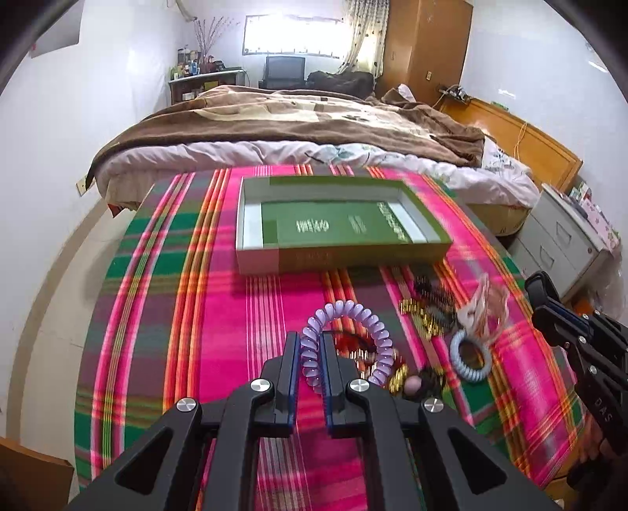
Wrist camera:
Operator: Please report the distance between the lens and the brown blanket near x=298, y=118. Report lengths in inches. Roughly is fine.
Robot: 33 inches
Operator: Tell me the distance from the camera to the tablecloth near x=219, y=315. Report lengths in inches. Roughly is fine.
Robot: 8 inches
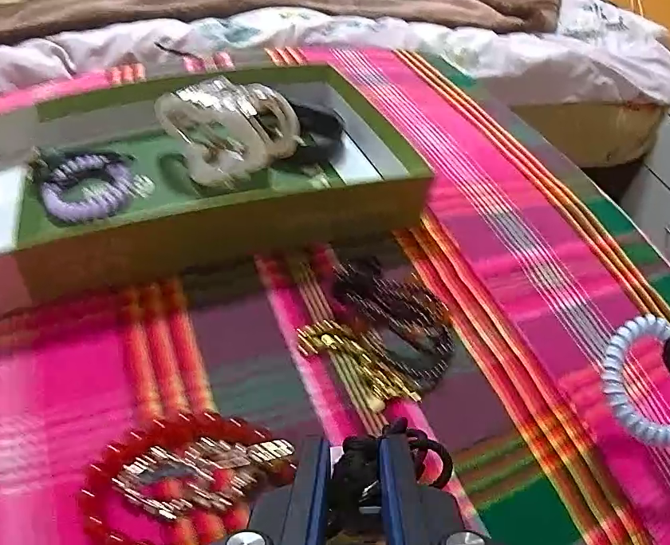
Operator: Please report the distance between the lens and the surface at x=385, y=309. Report lengths in inches. Roughly is fine.
Robot: 8 inches
Operator: Tell me the distance from the camera to the surface at x=74, y=514. Report lengths in inches. Roughly is fine.
Robot: 5 inches
